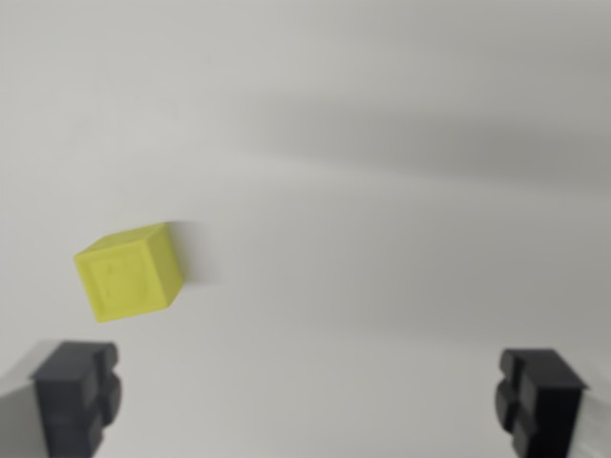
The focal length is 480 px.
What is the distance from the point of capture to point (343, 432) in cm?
44.7

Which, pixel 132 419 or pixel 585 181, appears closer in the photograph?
pixel 585 181

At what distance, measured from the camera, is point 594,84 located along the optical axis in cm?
37.6

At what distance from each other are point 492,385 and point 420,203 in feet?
0.597

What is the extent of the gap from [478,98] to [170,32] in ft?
0.783

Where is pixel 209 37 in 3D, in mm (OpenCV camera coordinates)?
(-77, -144, 361)

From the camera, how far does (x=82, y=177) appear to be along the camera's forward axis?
0.384 meters

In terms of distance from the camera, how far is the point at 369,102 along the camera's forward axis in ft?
1.232

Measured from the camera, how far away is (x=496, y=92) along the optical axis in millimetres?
376

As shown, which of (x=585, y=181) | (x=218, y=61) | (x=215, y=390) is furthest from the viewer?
(x=215, y=390)

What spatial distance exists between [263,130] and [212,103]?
43 mm

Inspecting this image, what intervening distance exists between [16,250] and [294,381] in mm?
257

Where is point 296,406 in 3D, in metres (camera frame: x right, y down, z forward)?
(-0.015, 0.160, 0.440)

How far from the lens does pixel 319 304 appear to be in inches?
16.37

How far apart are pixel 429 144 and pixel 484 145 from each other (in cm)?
4.4

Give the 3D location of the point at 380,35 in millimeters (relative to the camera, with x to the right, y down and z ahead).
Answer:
(51, -146, 364)

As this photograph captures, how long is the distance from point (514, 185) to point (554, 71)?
0.091 metres

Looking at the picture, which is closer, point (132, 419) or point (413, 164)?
point (413, 164)

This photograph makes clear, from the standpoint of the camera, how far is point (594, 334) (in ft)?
1.404

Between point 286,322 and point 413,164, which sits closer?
point 413,164

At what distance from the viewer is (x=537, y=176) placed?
393mm

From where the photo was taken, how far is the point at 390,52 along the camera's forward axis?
0.367 m

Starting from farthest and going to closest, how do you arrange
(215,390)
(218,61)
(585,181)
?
(215,390)
(585,181)
(218,61)
